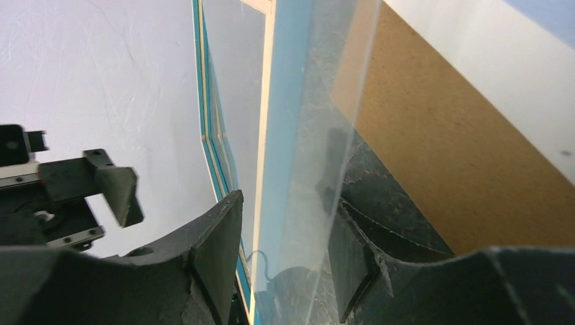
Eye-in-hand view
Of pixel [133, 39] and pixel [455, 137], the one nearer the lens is pixel [455, 137].
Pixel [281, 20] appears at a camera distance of 15 cm.
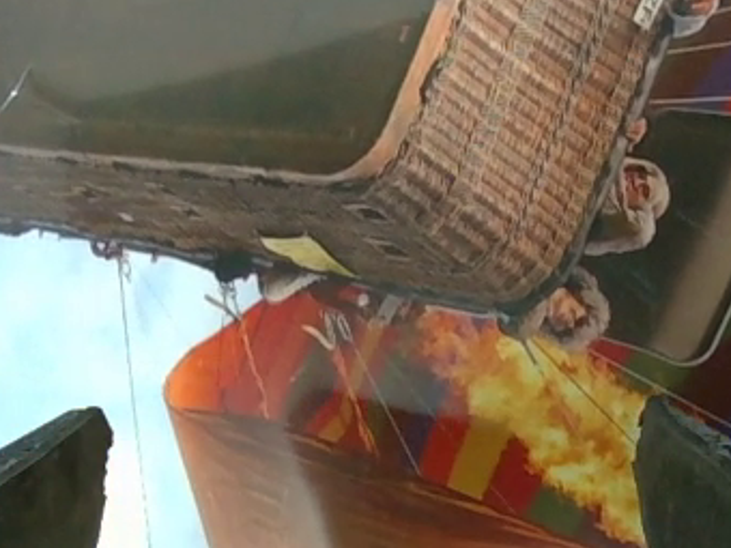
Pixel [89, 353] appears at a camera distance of 20 cm.
